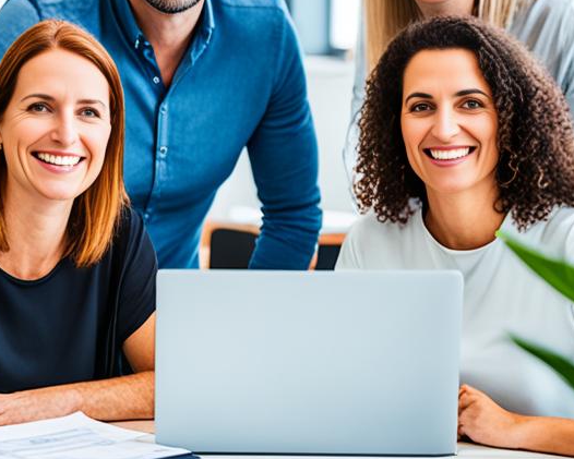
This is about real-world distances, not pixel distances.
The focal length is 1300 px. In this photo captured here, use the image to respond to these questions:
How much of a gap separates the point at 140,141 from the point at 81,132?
54cm

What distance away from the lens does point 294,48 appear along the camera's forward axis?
8.73 feet

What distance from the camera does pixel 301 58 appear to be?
8.76ft

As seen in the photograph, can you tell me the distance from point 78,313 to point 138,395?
0.19 meters

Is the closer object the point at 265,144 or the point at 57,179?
the point at 57,179

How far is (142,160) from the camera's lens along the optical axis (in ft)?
8.17

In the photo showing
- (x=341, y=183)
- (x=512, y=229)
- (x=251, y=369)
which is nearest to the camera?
(x=251, y=369)

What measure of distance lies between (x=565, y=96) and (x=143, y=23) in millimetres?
802

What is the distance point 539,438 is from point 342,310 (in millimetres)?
327

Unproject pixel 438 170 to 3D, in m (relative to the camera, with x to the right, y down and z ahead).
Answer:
(0.22, -0.09, 1.89)

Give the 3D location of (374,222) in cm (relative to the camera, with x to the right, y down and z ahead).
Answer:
(14, -1, 203)

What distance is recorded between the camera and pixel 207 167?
2576 mm

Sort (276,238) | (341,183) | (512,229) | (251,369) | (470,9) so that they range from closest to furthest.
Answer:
1. (251,369)
2. (512,229)
3. (470,9)
4. (276,238)
5. (341,183)

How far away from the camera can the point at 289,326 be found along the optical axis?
1546 millimetres

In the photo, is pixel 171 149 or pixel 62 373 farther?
pixel 171 149

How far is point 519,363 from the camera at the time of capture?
5.88ft

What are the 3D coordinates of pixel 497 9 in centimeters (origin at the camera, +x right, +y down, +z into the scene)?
(37, -39, 231)

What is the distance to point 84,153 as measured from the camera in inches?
76.6

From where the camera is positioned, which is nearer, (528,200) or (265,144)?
(528,200)

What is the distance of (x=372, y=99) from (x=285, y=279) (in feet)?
2.00

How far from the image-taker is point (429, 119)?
6.32 feet

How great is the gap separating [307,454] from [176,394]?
6.8 inches

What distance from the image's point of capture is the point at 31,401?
69.1 inches
